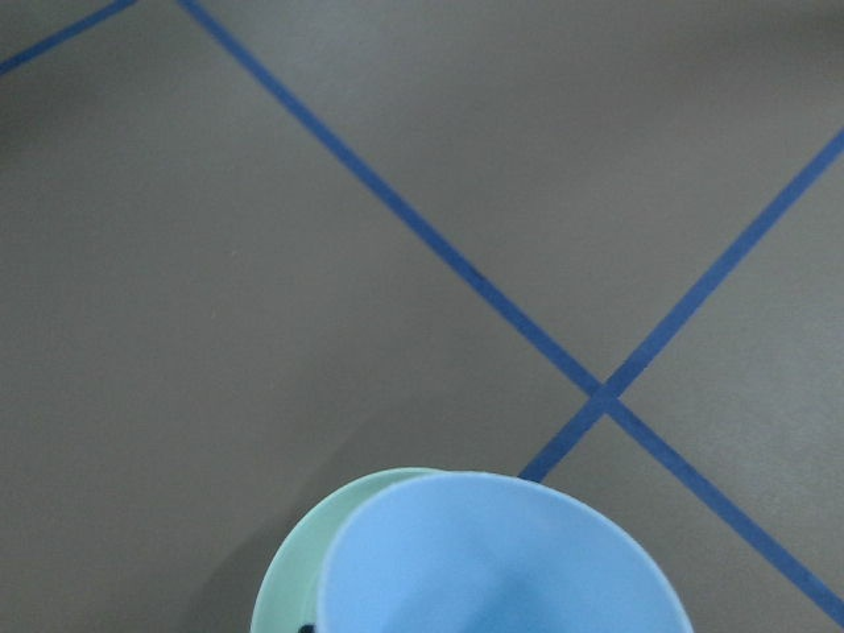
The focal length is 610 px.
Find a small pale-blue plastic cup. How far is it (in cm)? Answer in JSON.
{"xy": [450, 553], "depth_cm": 18.9}
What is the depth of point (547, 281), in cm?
36.0
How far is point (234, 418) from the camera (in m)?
0.316
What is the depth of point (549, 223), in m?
0.380
